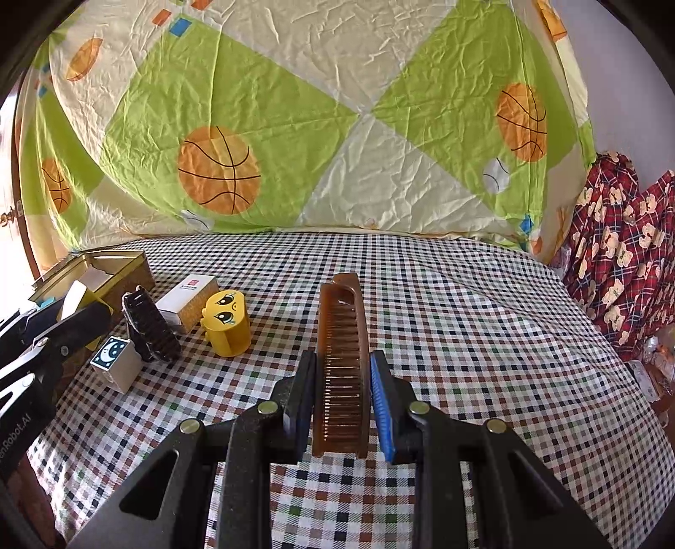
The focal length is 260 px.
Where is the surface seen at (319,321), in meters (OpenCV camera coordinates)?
(-0.010, 0.015, 0.128)

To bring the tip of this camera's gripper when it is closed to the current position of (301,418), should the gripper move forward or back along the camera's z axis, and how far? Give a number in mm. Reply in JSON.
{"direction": "back", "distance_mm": 53}

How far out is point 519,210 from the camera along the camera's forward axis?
1.285 ft

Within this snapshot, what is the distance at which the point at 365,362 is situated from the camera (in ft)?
0.372

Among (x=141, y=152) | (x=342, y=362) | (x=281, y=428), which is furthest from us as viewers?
(x=141, y=152)

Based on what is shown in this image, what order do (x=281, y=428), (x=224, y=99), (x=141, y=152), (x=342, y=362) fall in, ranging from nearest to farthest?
(x=281, y=428), (x=342, y=362), (x=224, y=99), (x=141, y=152)

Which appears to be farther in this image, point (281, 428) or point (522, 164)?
point (522, 164)

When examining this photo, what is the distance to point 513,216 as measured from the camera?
1.313 feet

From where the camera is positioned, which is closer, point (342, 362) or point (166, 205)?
point (342, 362)

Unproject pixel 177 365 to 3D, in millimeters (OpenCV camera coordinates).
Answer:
(-143, 65, 189)

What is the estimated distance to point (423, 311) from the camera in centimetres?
26.9

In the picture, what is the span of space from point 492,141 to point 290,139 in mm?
339

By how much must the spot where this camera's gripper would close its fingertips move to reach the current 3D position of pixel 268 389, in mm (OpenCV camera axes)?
(-55, 37, 51)

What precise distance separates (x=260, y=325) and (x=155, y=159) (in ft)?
1.233

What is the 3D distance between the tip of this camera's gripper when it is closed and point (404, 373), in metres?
0.090

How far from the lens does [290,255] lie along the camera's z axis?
0.371 meters

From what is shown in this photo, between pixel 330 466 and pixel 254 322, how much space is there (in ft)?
0.520

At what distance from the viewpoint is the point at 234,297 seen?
22.7 cm

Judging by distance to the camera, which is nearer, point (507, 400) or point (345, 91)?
point (507, 400)

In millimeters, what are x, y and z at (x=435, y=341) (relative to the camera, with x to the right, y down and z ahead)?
(89, 48, 228)

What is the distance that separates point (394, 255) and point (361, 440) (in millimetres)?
307

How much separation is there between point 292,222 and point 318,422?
14.58 inches

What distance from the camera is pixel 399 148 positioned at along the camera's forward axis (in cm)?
35.3

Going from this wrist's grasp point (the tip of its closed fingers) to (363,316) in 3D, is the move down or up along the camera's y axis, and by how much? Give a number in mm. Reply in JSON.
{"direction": "up", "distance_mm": 24}

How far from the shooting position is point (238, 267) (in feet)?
1.123

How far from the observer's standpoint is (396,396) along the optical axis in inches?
3.30

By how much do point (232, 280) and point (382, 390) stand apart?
0.906 ft
